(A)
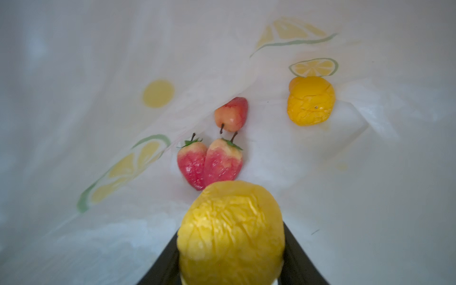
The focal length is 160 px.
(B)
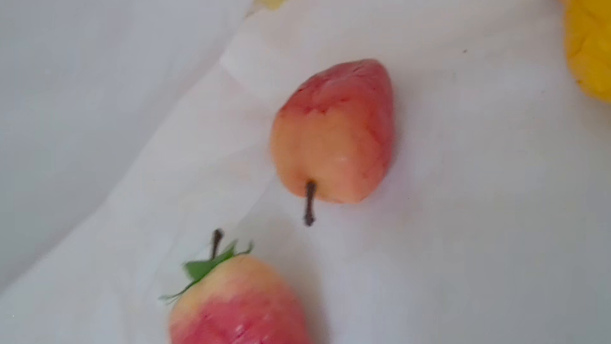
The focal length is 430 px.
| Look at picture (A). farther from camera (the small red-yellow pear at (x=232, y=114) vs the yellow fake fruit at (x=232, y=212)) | small red-yellow pear |
